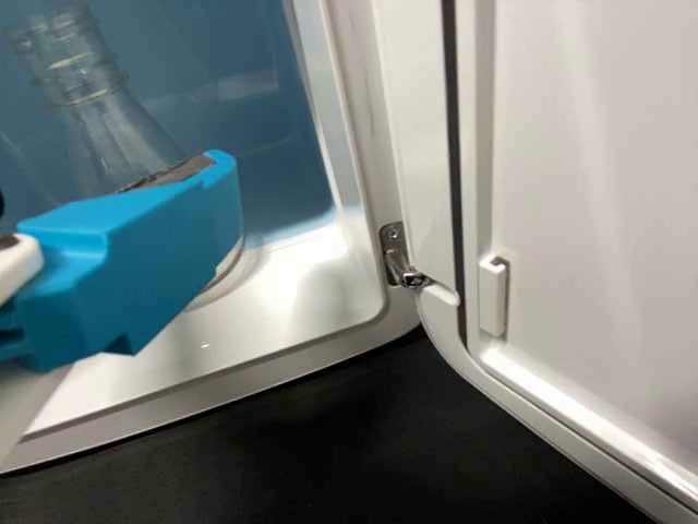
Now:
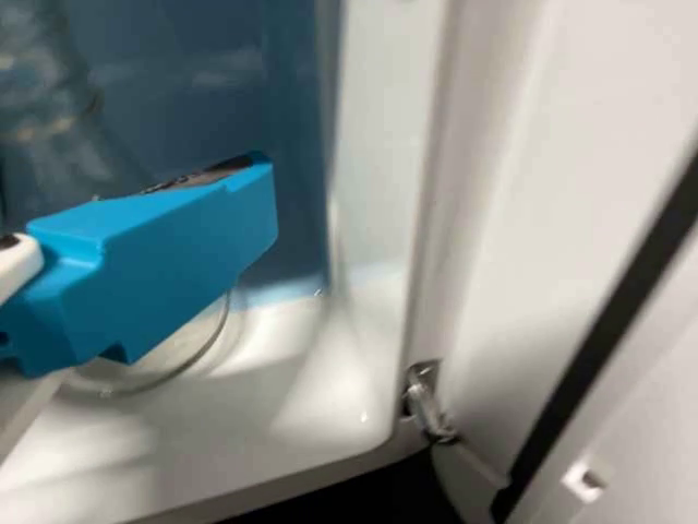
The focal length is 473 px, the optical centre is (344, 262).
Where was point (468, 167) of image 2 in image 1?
[364, 39]
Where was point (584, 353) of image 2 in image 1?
[452, 143]
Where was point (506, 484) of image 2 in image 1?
[458, 298]
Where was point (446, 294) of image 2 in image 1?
[384, 152]
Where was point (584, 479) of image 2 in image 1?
[492, 261]
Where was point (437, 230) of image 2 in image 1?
[361, 96]
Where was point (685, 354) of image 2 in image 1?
[502, 116]
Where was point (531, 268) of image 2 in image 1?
[412, 95]
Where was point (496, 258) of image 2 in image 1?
[396, 100]
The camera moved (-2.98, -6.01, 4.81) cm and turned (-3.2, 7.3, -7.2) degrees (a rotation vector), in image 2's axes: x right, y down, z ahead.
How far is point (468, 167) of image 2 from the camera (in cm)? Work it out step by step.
In image 1: (364, 39)
Lens distortion: small
Corrected for the turn = (364, 39) rotated by (3.2, -7.3, 7.2) degrees = (334, 7)
Disparity in y = 7 − 167 = -160 px
Pixels from centre = 7 − 262 = -255 px
Depth = (focal length × move down − pixels from centre × move ahead) / disparity = (473 × (-6.01) − (-255) × 4.81) / (-160) = (-2842.73 − (-1226.55)) / (-160) = -1616.18 / (-160) = 10.1 cm
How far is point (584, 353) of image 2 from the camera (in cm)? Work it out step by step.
In image 1: (452, 143)
Lens distortion: small
Corrected for the turn = (452, 143) rotated by (3.2, -7.3, 7.2) degrees = (407, 128)
Disparity in y = 128 − 353 = -225 px
Pixels from centre = 128 − 262 = -134 px
Depth = (focal length × move down − pixels from centre × move ahead) / disparity = (473 × (-6.01) − (-134) × 4.81) / (-225) = (-2842.73 − (-644.54)) / (-225) = -2198.19 / (-225) = 9.8 cm
